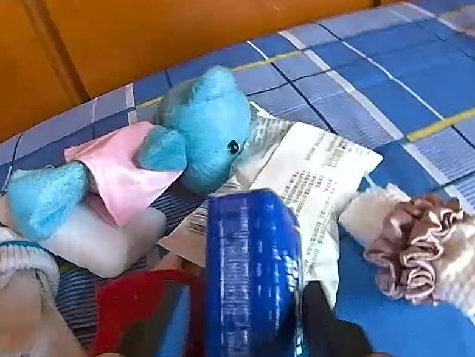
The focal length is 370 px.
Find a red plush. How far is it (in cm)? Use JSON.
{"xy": [131, 297], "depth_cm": 15.7}
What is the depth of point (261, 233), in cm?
12.0
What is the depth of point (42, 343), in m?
0.152
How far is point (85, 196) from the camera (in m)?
0.189
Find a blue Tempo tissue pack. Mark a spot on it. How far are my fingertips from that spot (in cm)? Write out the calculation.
Where the fingertips would meet: pixel (247, 293), depth ≈ 12.9 cm
Blue Tempo tissue pack: pixel (253, 339), depth ≈ 10.9 cm
Forward = object depth - fingertip depth = 10.9 - 12.9 = -2.0 cm
Right of the fingertips ≈ 0.2 cm
Down from the fingertips ≈ 0.9 cm
Straight-line distance = √(forward² + right² + down²) = √((-2.0)² + 0.2² + 0.9²) = 2.2 cm
